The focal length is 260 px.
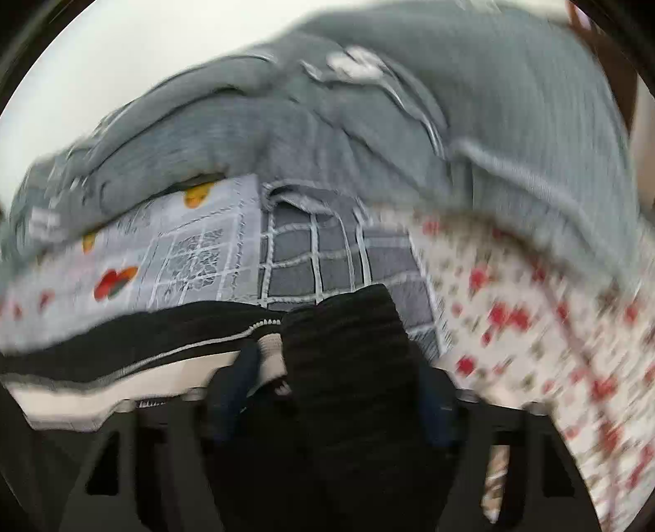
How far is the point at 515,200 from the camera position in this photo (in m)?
0.14

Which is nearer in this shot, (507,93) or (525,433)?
(525,433)

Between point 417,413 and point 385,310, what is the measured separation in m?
0.04

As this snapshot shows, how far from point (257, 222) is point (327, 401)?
8.20 inches

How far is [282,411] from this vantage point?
7.9 centimetres

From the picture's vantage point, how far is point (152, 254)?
25.6 centimetres

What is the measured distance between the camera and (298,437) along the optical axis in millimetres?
71

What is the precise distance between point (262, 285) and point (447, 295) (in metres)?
0.14

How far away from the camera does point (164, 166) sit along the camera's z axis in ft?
0.79

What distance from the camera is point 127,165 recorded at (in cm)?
22.8

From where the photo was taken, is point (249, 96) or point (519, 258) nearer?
point (519, 258)

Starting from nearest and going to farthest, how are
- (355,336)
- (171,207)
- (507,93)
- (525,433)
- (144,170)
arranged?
1. (525,433)
2. (355,336)
3. (507,93)
4. (144,170)
5. (171,207)

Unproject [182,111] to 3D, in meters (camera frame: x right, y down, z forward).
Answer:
(-0.156, -0.168, 0.205)

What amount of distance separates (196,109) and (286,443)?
0.29m

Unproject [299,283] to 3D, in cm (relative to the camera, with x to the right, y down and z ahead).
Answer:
(-2.0, 1.3, 18.8)

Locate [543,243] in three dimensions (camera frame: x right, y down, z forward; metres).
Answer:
(0.155, -0.019, 0.135)

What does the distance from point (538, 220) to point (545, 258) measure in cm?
8.3

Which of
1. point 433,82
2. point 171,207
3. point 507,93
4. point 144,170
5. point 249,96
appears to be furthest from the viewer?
point 171,207

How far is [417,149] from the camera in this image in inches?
8.09

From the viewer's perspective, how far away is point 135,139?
21.5 centimetres

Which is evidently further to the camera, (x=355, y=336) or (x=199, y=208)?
(x=199, y=208)

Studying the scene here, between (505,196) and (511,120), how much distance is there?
2.46 inches

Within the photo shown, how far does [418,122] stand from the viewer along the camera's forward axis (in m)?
0.20
